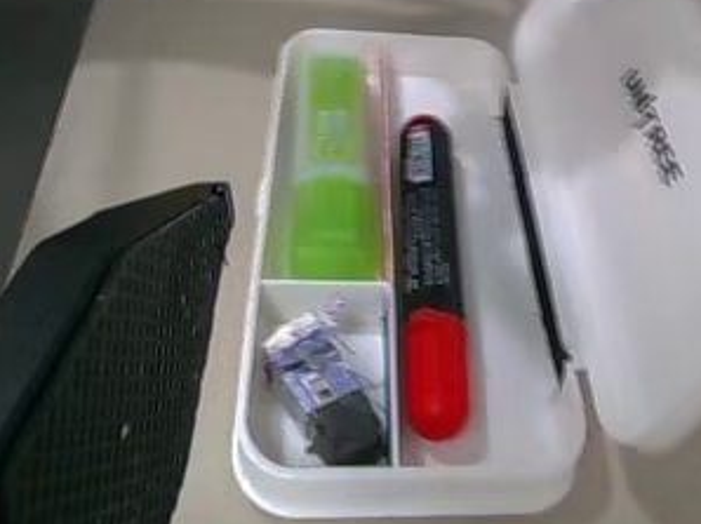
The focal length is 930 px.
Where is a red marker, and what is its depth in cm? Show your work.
Position in the image: (431, 299)
Opposite edges: (398, 280), (459, 278)
Size in pixels = sqrt((459 - 398)^2 + (280 - 278)^2) = 61 px
Real size ≈ 1.8 cm
Distance from the camera = focal length * real size / size in pixels = 930 * 1.8 / 61 = 27.4 cm
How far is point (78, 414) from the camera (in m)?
0.064
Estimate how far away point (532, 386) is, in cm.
25.9
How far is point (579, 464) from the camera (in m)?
0.243
